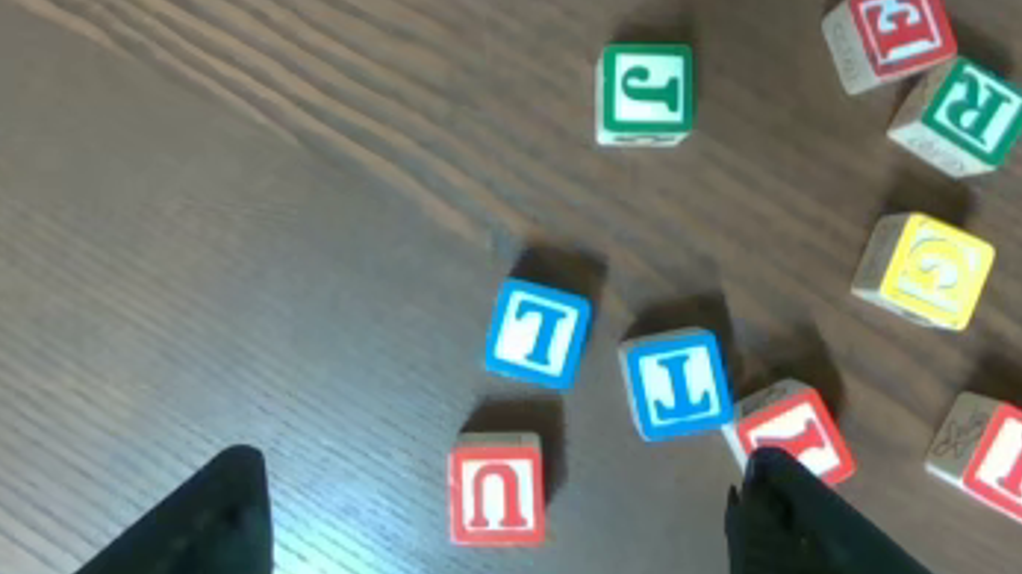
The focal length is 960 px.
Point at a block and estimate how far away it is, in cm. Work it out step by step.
Position in the image: (929, 263)
Edges: (906, 315), (942, 225)
Size in the image = √((942 - 906)² + (315 - 225)²) = 97 px
True size ≈ 3.2 cm
Distance from the camera = focal length × true size / size in the image = 960 × 3.2 / 97 = 31.7 cm
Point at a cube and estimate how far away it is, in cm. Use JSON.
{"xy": [1005, 457], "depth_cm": 30.3}
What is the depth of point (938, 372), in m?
0.336
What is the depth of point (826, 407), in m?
0.307
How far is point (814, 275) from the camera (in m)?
0.342
